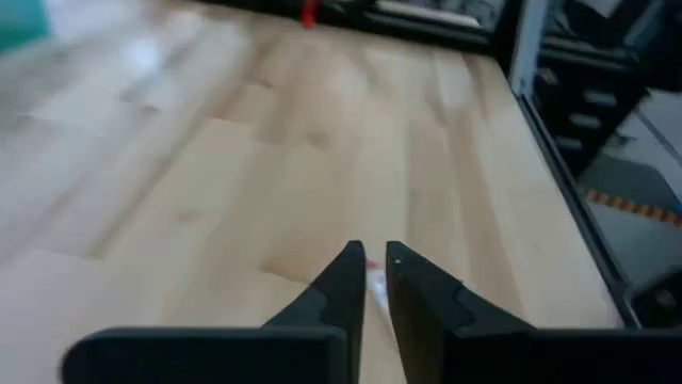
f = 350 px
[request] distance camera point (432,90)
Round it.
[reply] 41 cm
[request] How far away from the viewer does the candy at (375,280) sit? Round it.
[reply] 21 cm
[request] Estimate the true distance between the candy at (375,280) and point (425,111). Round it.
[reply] 22 cm
